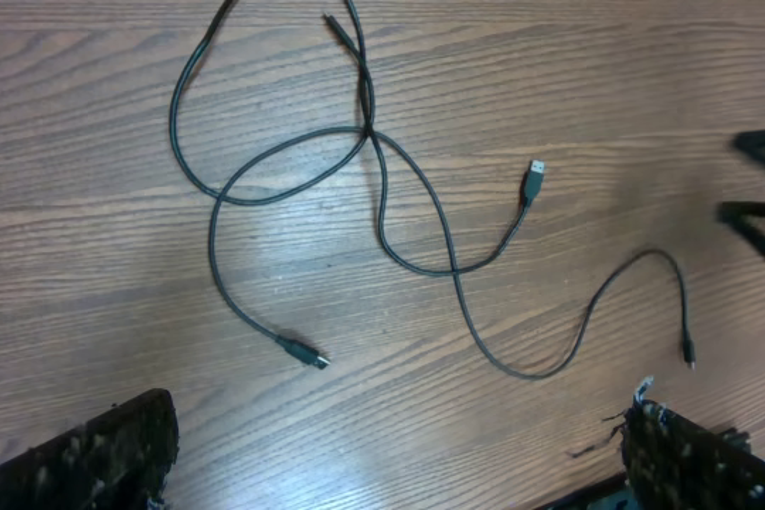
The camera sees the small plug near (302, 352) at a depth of 39cm.
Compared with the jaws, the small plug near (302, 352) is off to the left.
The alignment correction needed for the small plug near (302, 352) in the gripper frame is 9cm left and 17cm down.
